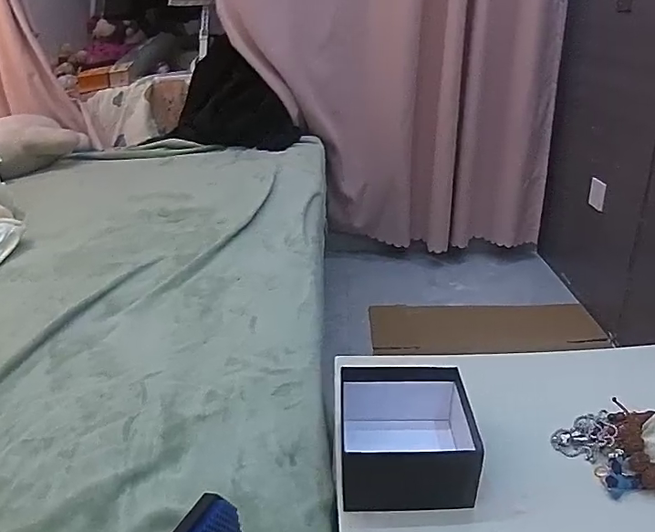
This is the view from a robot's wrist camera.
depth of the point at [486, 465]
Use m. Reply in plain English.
That's 0.44 meters.
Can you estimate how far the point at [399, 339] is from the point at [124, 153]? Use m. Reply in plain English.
I'd say 1.02 meters.
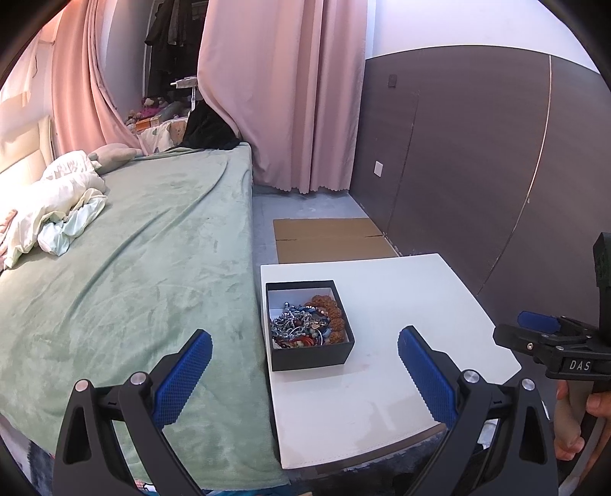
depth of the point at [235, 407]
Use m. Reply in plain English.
That's 0.24 meters.
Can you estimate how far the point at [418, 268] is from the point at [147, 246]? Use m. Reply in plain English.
I'd say 0.64 meters.
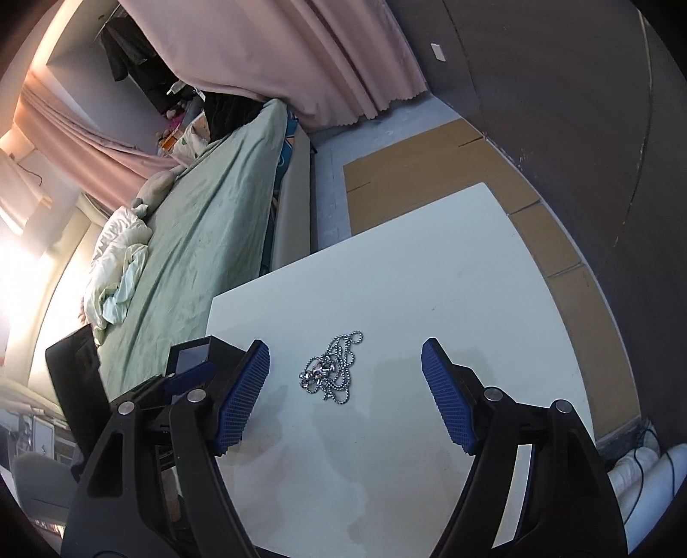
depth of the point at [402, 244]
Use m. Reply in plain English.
That's 0.28 meters.
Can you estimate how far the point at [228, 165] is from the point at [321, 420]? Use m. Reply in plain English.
I'd say 0.87 meters.
